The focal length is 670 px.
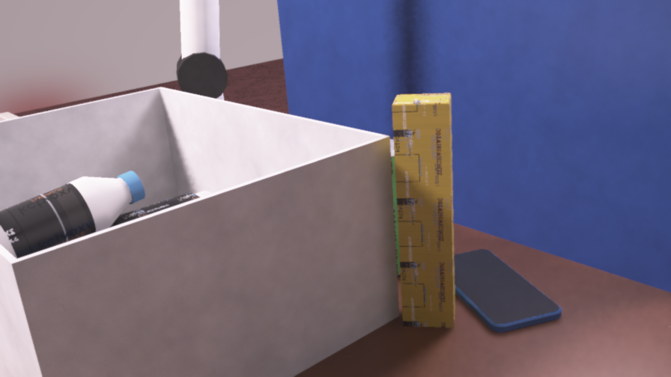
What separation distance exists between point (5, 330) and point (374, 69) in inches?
36.50

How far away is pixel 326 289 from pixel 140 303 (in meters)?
0.16

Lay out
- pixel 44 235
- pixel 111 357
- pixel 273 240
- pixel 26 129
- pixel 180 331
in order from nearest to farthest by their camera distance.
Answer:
pixel 111 357 → pixel 180 331 → pixel 273 240 → pixel 44 235 → pixel 26 129

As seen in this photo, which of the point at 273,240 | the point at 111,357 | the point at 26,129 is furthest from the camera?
the point at 26,129

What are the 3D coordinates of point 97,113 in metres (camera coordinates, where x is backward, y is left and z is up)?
(-0.792, 0.280, 0.089)

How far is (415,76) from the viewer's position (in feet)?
3.91

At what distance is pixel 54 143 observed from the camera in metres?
0.77

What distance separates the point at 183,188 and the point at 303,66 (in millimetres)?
634

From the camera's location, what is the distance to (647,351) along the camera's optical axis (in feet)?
1.74

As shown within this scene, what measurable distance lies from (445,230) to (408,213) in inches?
1.31

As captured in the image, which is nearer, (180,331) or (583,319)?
(180,331)

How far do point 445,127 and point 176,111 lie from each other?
0.41 m

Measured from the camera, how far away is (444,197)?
0.54m

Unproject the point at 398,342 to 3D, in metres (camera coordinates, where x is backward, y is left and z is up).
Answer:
(-0.572, -0.054, -0.131)

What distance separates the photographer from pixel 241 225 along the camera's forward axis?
47.2 cm

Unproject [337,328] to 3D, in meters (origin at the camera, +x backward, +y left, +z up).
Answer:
(-0.560, -0.002, -0.116)

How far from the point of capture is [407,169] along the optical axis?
541mm

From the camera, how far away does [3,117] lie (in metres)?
1.86

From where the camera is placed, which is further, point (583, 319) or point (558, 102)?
point (558, 102)

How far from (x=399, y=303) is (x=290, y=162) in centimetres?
17.3

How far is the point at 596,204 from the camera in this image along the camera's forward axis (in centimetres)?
98.9

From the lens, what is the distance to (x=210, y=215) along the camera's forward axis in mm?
453

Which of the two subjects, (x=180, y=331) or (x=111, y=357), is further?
(x=180, y=331)
